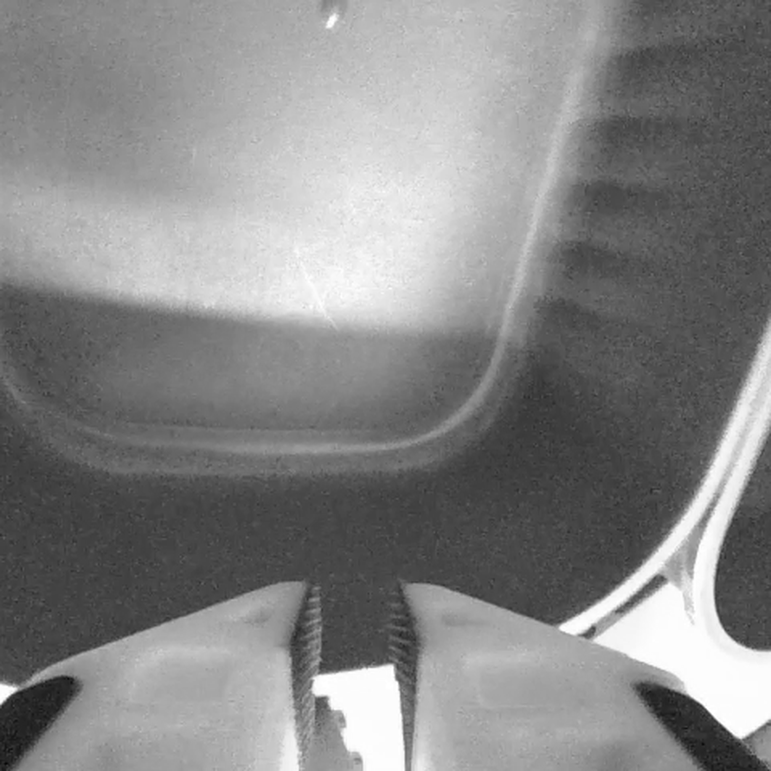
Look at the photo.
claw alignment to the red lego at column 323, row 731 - Left 1.0 cm, down 11.2 cm
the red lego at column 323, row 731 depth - 19.4 cm
